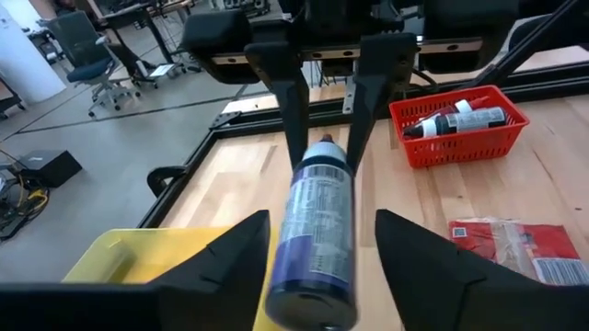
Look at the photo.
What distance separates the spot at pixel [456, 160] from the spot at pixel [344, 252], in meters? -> 0.365
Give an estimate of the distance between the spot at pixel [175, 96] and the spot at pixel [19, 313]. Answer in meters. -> 4.259
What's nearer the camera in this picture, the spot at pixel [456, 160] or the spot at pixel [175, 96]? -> spot at pixel [456, 160]
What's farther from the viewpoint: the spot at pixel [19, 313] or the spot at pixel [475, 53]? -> spot at pixel [475, 53]
